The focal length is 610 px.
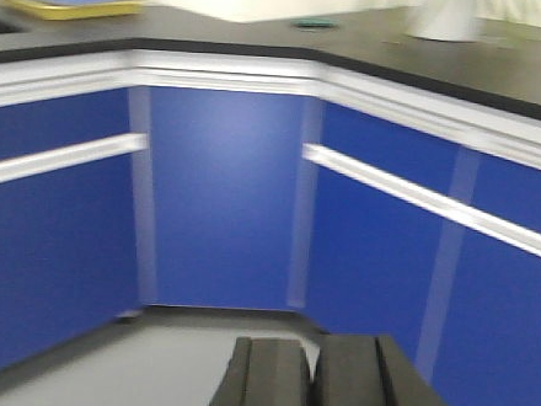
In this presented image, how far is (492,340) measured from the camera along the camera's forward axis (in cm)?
113.6

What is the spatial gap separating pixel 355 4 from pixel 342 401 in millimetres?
1711

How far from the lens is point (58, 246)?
134.9cm

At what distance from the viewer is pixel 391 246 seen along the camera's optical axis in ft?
4.149

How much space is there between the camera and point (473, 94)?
3.316ft

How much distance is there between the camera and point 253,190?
1.417 m

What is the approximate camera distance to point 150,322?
5.325ft

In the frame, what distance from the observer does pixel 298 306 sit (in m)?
1.564

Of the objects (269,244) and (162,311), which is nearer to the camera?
(269,244)

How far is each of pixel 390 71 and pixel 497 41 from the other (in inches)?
16.40

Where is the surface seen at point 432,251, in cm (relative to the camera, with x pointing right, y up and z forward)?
(31.9, -9.6, 118.6)

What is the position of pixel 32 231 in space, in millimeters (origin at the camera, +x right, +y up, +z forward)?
(-489, -61, 1298)

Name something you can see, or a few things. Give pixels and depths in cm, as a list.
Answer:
- potted plant (445, 11): 132.0 cm

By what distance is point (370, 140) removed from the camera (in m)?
1.235

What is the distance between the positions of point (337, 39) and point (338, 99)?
0.519 ft

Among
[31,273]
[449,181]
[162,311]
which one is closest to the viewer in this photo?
[449,181]

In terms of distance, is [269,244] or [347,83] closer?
[347,83]

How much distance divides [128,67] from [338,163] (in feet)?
1.584
